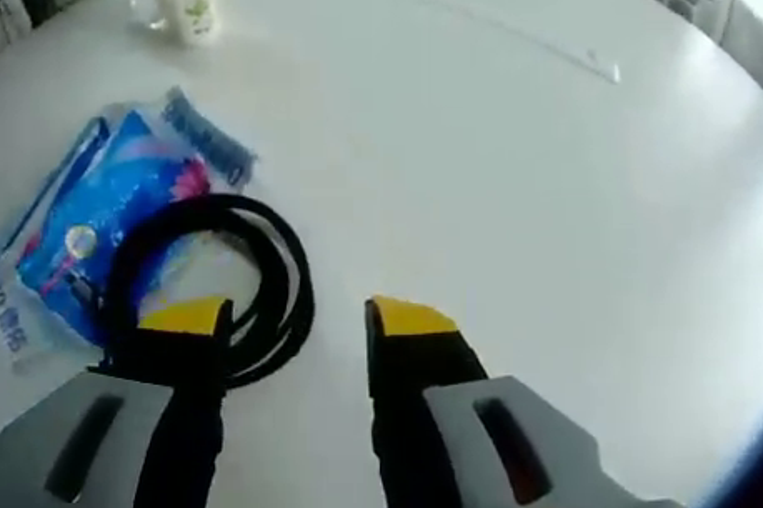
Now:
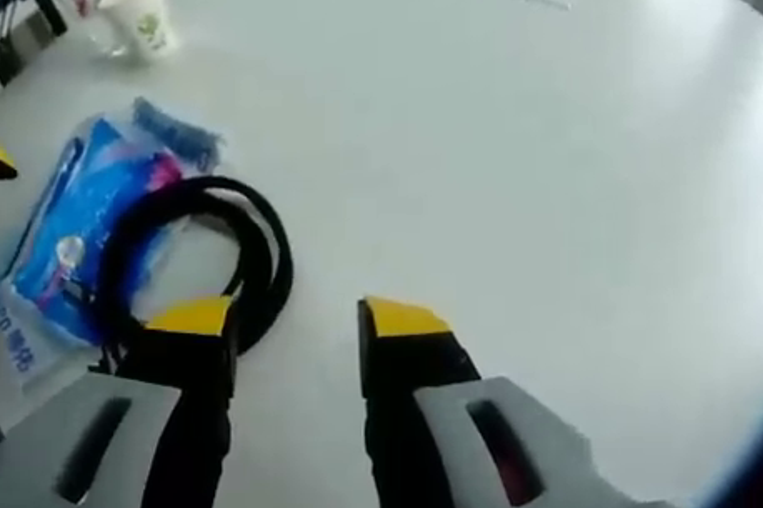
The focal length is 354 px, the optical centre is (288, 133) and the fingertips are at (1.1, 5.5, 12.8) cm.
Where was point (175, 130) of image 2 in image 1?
[210, 136]
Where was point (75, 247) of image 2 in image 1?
[86, 238]
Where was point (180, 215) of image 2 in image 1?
[202, 229]
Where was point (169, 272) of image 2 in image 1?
[183, 285]
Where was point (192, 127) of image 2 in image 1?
[228, 138]
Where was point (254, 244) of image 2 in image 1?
[273, 277]
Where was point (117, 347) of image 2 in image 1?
[115, 348]
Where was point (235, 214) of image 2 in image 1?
[259, 238]
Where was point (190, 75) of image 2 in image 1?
[230, 67]
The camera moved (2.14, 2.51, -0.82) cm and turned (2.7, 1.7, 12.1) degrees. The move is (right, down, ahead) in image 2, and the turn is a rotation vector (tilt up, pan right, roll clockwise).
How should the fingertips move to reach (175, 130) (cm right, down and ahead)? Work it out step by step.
Same point in image 1: (210, 136)
Lens distortion: small
Corrected for the turn = (210, 136) rotated by (-2.7, -1.7, -12.1) degrees = (203, 170)
Disparity in y = 170 - 130 = 40 px
Pixels from centre = 170 - 133 = 37 px
Depth = (focal length * move down - pixels from centre * move ahead) / disparity = (354 * 2.51 - 37 * (-0.82)) / 40 = (888.54 - (-30.34)) / 40 = 918.88 / 40 = 23.0 cm
Right of the camera: about -7.6 cm
Down from the camera: about -0.2 cm
From the fingertips = (right, down, depth) - fingertips = (-7.6, -0.2, 23.0) - (1.1, 5.5, 12.8) = (-8.7, -5.7, 10.2) cm
Would the fingertips close on that exact spot? no
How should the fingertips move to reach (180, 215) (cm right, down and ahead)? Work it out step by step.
Same point in image 1: (202, 229)
Lens distortion: small
Corrected for the turn = (202, 229) rotated by (-2.7, -1.7, -12.1) degrees = (214, 265)
Disparity in y = 265 - 215 = 50 px
Pixels from centre = 265 - 133 = 132 px
Depth = (focal length * move down - pixels from centre * move ahead) / disparity = (354 * 2.51 - 132 * (-0.82)) / 50 = (888.54 - (-108.24)) / 50 = 996.78 / 50 = 19.9 cm
Right of the camera: about -6.4 cm
Down from the camera: about 4.9 cm
From the fingertips = (right, down, depth) - fingertips = (-6.4, 4.9, 19.9) - (1.1, 5.5, 12.8) = (-7.5, -0.6, 7.1) cm
Would the fingertips close on that exact spot? no
